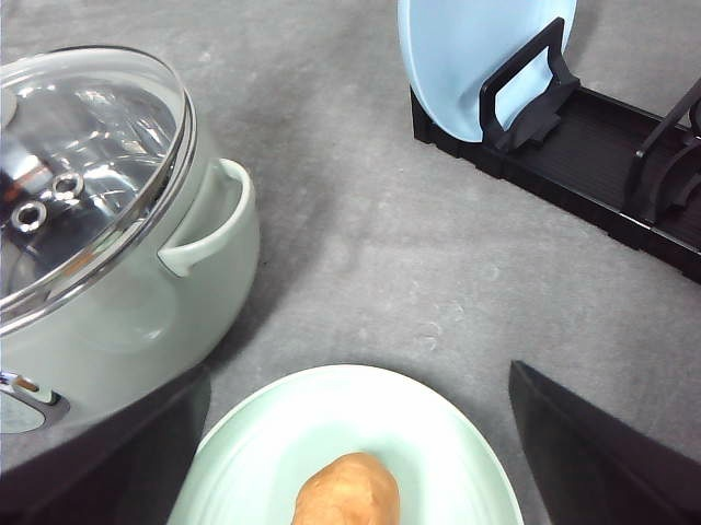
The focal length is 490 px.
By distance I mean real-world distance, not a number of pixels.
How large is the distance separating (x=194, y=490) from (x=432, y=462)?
14.2 cm

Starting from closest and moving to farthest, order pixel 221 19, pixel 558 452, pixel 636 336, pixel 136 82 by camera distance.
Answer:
pixel 558 452
pixel 636 336
pixel 136 82
pixel 221 19

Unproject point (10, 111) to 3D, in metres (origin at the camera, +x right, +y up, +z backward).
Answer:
(-0.259, 0.111, -0.367)

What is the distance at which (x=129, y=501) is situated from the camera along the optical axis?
88 millimetres

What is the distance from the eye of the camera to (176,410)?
0.10 metres

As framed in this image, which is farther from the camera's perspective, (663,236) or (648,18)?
(648,18)

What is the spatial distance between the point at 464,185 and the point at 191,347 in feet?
0.82

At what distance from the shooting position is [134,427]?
0.09 m

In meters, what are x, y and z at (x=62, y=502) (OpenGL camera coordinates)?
(-0.042, -0.034, -0.070)

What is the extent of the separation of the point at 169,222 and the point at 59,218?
0.644 feet

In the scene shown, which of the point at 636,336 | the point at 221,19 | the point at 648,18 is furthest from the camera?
the point at 221,19

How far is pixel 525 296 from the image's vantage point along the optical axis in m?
0.35

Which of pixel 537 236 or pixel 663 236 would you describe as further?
pixel 537 236

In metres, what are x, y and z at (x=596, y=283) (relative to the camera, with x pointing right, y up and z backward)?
(0.166, -0.016, -0.350)

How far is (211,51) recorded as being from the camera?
1.936ft

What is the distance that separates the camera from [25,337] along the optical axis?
242mm

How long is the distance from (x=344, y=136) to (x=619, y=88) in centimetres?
25.4

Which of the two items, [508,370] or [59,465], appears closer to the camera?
[59,465]

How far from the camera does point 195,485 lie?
0.974 ft

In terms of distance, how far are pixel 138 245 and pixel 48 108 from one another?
0.650ft

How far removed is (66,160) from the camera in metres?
0.40

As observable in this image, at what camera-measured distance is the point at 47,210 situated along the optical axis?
15.95 inches

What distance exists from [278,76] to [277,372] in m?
0.34
